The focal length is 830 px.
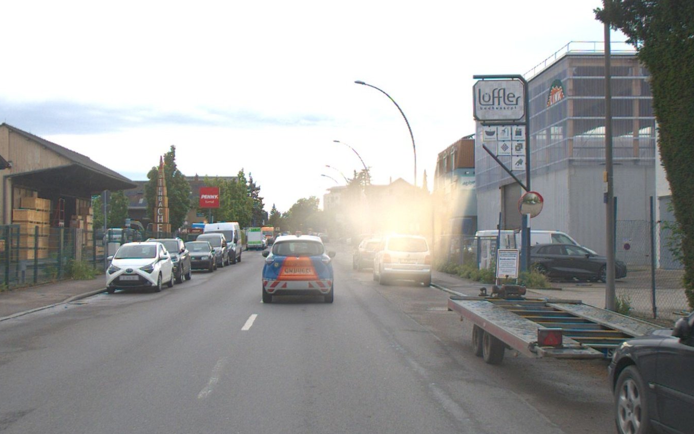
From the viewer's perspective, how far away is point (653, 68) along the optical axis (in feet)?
45.5

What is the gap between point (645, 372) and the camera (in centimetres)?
632

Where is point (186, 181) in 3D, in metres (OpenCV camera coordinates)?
(-13.94, -2.97, 71.42)

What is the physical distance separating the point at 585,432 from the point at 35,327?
11.0 meters

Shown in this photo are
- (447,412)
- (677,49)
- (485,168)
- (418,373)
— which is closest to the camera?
(447,412)

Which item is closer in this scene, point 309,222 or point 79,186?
point 309,222

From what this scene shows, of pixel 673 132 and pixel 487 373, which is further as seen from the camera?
pixel 673 132

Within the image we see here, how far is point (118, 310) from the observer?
60.6 ft

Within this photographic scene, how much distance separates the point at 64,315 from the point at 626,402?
534 inches

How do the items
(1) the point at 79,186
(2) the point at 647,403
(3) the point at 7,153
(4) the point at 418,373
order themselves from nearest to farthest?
(2) the point at 647,403 → (4) the point at 418,373 → (3) the point at 7,153 → (1) the point at 79,186

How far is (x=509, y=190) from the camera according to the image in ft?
224

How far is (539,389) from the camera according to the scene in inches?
345

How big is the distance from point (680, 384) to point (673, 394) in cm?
8

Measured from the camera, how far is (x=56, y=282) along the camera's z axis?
88.2 feet

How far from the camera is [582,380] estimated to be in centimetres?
911

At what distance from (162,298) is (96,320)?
551cm

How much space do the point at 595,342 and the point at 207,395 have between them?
4271 mm

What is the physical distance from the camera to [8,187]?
45.7 meters

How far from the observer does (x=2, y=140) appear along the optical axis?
150 feet

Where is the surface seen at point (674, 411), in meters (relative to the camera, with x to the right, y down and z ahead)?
(2.23, 1.27, 5.71)

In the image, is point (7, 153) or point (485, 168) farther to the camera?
point (485, 168)

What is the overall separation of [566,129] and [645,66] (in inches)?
1557

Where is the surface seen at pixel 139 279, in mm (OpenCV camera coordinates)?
(-6160, 1764, 24312)
